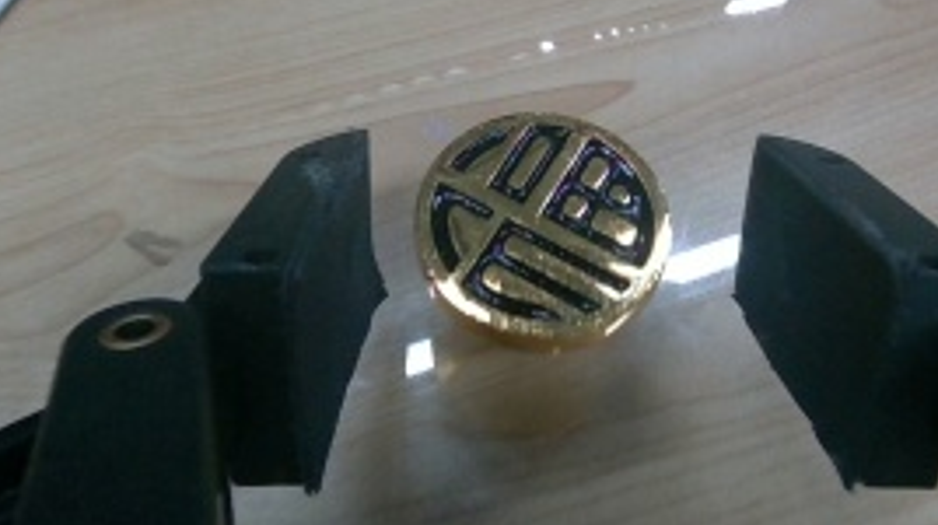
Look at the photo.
the round gold knob depth from viewpoint: 10 centimetres
the round gold knob breadth: 3 centimetres
